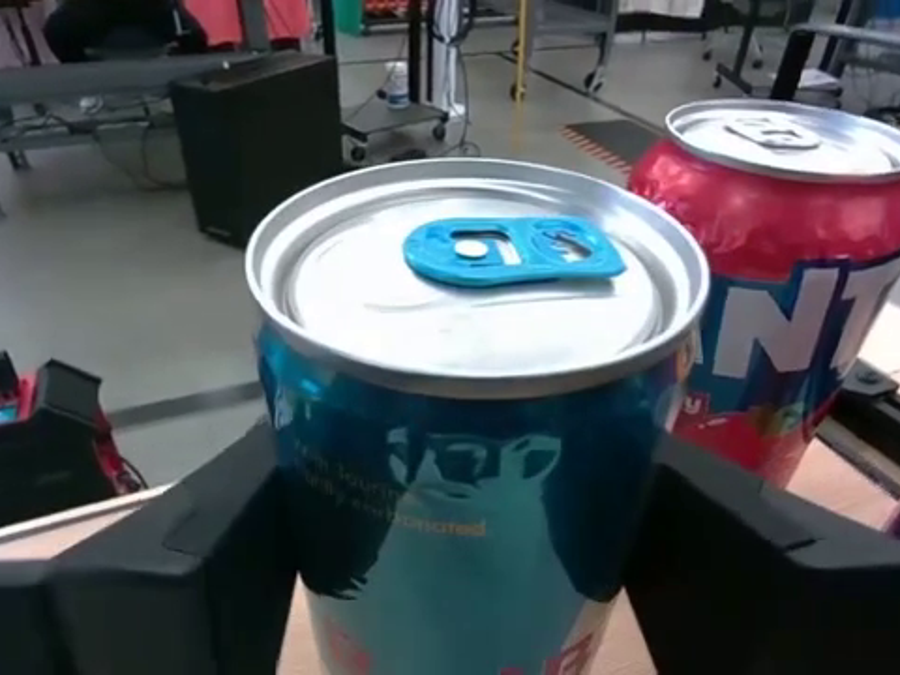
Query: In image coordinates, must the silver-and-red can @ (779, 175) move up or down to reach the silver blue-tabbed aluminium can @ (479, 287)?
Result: down
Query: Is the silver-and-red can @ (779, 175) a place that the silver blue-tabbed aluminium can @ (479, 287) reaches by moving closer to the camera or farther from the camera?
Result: farther
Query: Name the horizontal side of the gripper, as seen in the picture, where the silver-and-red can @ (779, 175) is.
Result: right
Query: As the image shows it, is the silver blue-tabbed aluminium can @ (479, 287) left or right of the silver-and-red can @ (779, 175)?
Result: left
